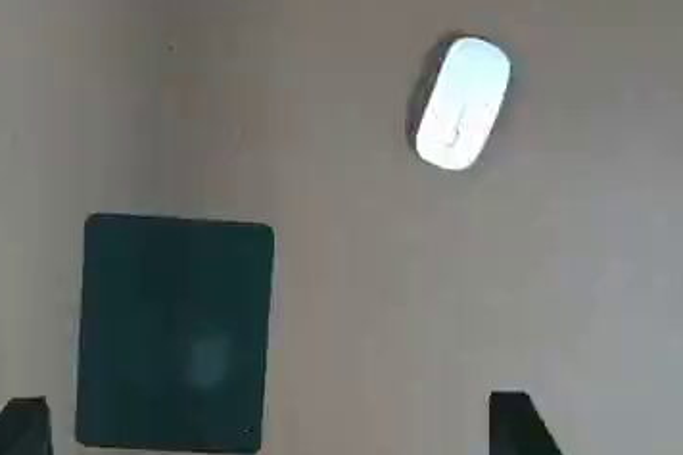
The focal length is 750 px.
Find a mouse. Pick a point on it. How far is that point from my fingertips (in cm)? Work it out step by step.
Where the fingertips would meet: at (276, 398), depth ≈ 15.6 cm
Mouse: at (471, 85), depth ≈ 62.1 cm
Ahead = object depth − fingertip depth = 62.1 − 15.6 = 46.5 cm
Right of the fingertips ≈ 13.7 cm
Down from the fingertips ≈ -9.8 cm
Total distance = √(ahead² + right² + down²) = √(46.5² + 13.7² + (-9.8)²) = 49.5 cm
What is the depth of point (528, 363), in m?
0.657
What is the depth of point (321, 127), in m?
0.641
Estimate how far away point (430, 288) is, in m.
0.651
